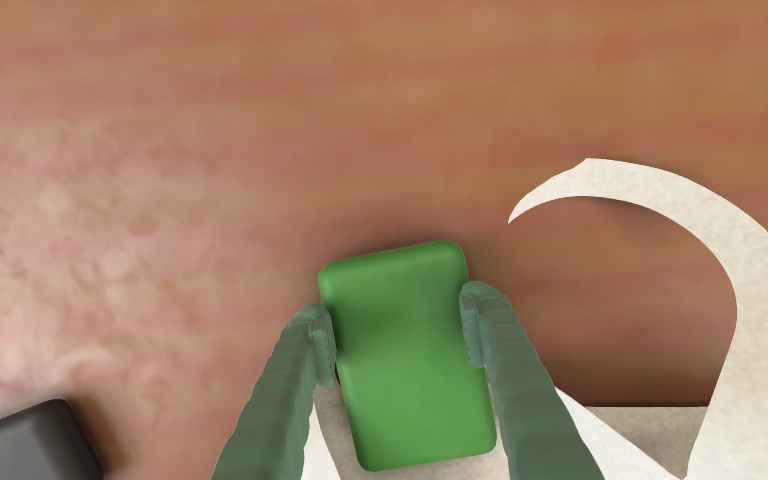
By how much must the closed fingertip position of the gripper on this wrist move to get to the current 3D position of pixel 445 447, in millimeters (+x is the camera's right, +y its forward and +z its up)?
(33, 14, -84)

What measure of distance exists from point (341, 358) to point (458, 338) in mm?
78

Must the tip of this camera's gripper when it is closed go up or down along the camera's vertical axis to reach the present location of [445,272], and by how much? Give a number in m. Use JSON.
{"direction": "up", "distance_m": 0.033}

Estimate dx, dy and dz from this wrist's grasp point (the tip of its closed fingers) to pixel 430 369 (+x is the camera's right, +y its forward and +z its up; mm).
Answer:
(22, 9, -31)

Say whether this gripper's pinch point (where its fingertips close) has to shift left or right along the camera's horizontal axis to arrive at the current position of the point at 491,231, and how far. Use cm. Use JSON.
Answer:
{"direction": "right", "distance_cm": 6.9}

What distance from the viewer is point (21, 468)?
26.1 cm

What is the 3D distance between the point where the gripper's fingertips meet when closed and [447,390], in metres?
0.057

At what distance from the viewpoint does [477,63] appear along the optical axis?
0.249 meters

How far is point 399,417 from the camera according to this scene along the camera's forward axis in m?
0.241

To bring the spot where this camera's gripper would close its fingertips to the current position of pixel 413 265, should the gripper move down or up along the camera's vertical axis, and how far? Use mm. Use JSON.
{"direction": "up", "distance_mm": 38}

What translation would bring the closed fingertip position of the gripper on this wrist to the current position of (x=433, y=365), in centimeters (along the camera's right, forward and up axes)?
(2.4, 0.9, -2.8)

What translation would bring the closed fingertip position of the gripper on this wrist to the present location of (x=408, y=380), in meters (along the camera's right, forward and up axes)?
(0.008, 0.011, -0.038)

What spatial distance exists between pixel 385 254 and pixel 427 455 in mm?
138

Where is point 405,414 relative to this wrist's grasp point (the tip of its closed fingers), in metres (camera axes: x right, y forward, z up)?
(0.006, 0.013, -0.062)

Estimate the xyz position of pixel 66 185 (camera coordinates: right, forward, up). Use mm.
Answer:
(-234, 267, 40)

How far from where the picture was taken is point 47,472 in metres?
0.260

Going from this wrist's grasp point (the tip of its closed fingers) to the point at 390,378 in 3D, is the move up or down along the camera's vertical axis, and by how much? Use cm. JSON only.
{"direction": "down", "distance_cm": 3.7}

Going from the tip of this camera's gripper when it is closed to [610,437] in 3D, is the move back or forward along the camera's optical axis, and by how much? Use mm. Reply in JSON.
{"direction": "back", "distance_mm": 19}

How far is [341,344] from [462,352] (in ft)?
0.258

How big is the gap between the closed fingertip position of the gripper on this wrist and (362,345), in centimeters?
2.8
